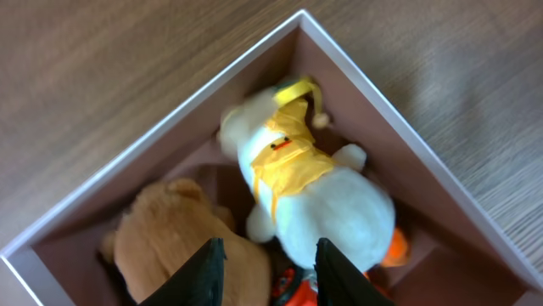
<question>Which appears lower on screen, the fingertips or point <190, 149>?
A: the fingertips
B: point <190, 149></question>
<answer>A</answer>
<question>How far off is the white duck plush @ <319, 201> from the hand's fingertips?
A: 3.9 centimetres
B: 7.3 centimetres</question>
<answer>B</answer>
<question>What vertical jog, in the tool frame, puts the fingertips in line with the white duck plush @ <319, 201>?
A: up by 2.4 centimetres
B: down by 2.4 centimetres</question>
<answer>B</answer>
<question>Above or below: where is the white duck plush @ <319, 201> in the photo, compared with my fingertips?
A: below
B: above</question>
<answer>B</answer>
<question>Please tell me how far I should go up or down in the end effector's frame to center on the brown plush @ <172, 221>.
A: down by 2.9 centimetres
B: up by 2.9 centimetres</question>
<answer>A</answer>
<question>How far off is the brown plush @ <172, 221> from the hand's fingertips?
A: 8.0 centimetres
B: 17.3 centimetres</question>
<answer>A</answer>
